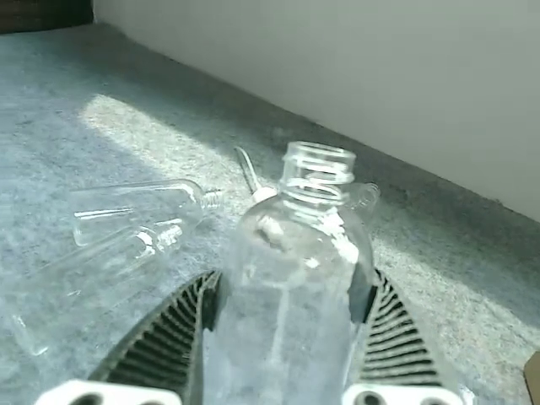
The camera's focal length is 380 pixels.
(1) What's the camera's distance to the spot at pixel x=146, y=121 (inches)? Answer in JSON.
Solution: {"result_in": 17.4}
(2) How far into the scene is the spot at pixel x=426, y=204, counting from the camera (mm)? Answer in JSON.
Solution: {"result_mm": 409}
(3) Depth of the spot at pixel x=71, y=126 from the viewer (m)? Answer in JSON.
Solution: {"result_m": 0.405}
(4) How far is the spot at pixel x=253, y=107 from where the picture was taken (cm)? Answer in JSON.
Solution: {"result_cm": 52.9}
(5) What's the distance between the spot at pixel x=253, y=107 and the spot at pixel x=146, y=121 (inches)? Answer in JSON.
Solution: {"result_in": 6.0}
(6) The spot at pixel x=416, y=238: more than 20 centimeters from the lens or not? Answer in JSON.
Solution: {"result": true}
